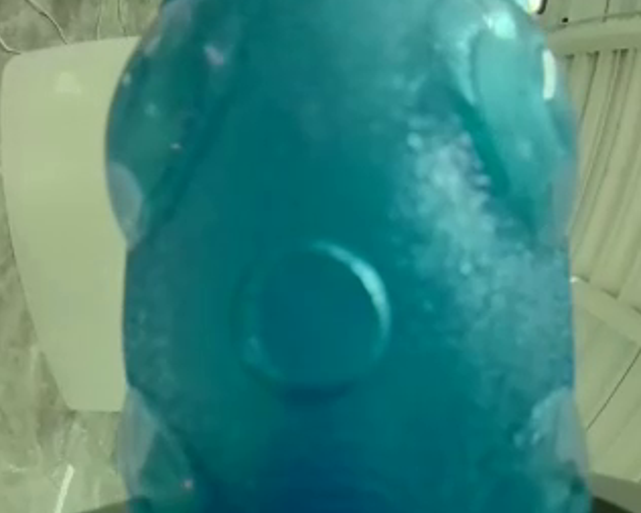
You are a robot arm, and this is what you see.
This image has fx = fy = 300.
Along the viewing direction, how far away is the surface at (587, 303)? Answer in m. 1.47
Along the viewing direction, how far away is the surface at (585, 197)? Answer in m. 1.69
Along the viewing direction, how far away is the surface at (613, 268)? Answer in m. 1.41
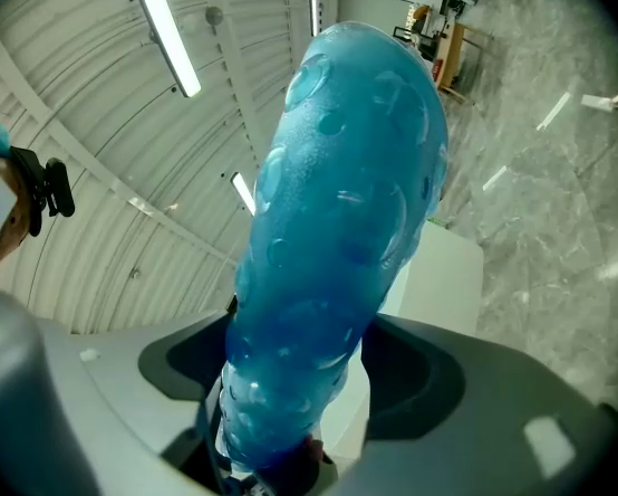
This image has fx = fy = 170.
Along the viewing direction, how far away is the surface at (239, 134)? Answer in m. 2.13
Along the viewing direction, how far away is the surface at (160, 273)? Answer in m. 1.80
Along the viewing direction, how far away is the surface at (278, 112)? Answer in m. 2.76
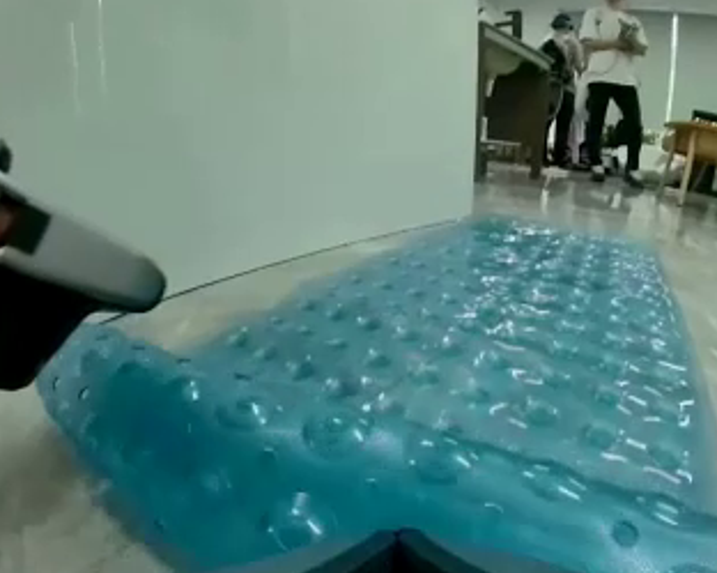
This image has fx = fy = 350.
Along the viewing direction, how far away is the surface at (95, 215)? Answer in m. 0.37
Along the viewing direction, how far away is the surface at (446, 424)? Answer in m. 0.19
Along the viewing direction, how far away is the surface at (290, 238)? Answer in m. 0.54
